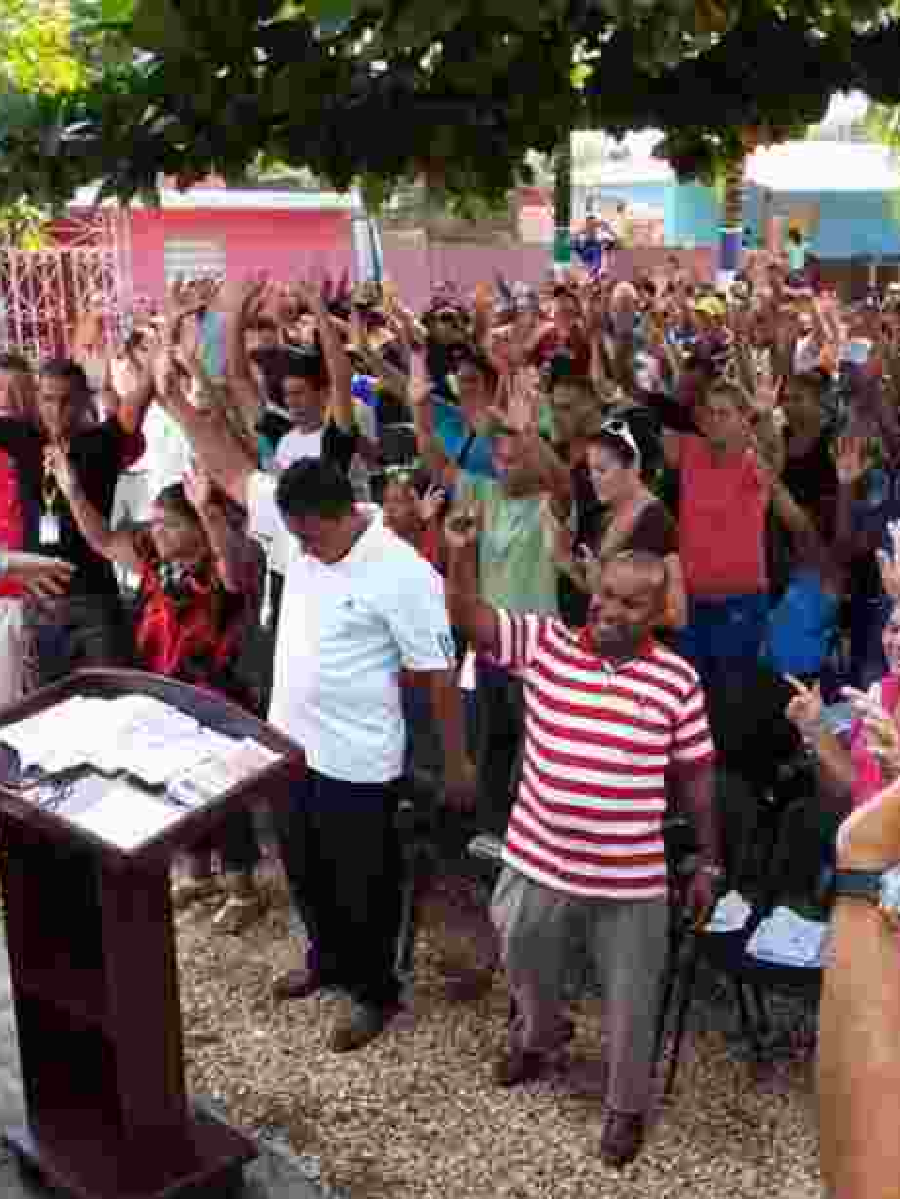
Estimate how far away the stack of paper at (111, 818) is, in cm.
342.0
